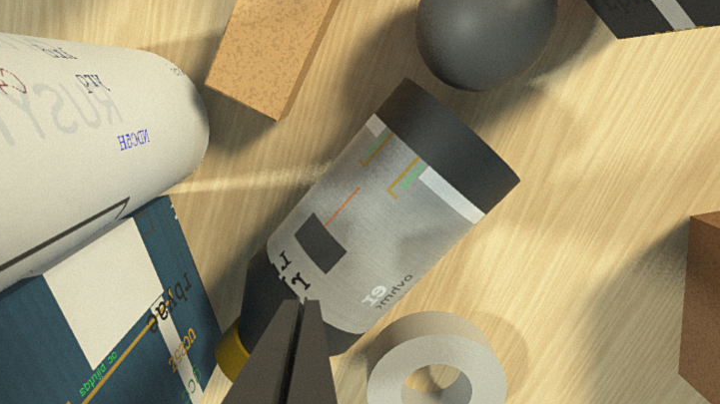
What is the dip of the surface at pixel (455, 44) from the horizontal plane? 39°
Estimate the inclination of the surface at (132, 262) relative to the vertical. 0°
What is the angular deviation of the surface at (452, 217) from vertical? 66°
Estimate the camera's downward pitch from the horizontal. 74°
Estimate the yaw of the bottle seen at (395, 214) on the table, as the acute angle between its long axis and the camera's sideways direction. 49°
